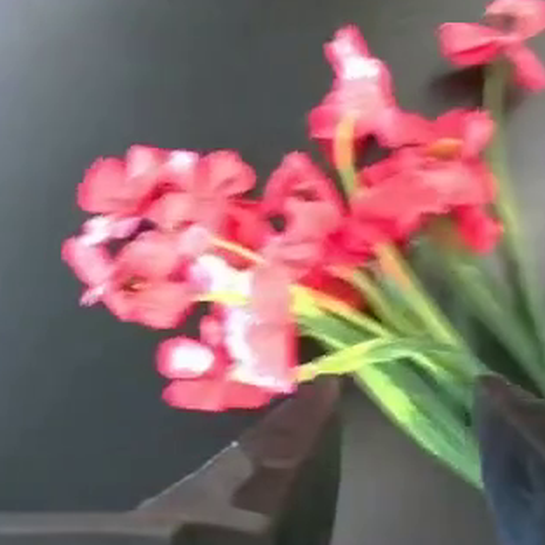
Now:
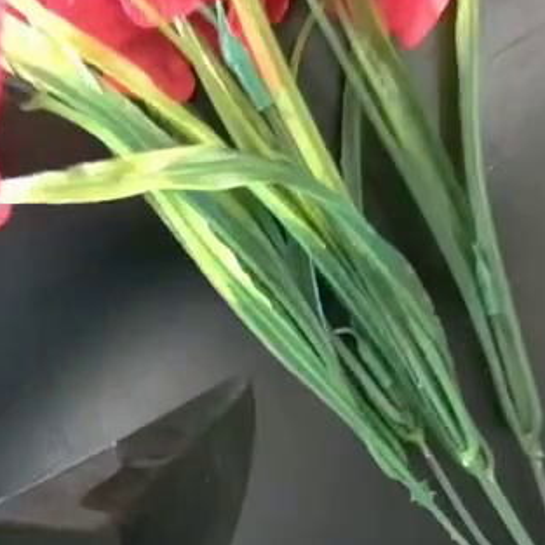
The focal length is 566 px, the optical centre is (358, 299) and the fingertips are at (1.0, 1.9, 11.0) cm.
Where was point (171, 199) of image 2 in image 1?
[357, 369]
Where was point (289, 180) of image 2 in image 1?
[431, 347]
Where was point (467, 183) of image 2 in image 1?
[536, 328]
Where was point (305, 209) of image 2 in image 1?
[444, 361]
